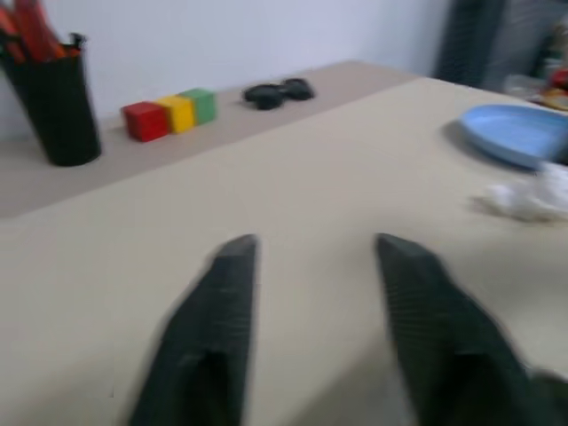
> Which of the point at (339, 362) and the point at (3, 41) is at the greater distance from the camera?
The point at (3, 41)
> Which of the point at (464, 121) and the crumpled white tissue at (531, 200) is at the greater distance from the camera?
The point at (464, 121)
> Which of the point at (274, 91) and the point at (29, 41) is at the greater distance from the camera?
The point at (274, 91)
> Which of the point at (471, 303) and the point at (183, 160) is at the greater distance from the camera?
The point at (183, 160)
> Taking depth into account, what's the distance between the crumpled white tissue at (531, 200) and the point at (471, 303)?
Approximately 321mm
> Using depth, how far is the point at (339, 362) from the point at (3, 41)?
Approximately 412mm
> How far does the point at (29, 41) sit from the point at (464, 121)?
Approximately 517mm
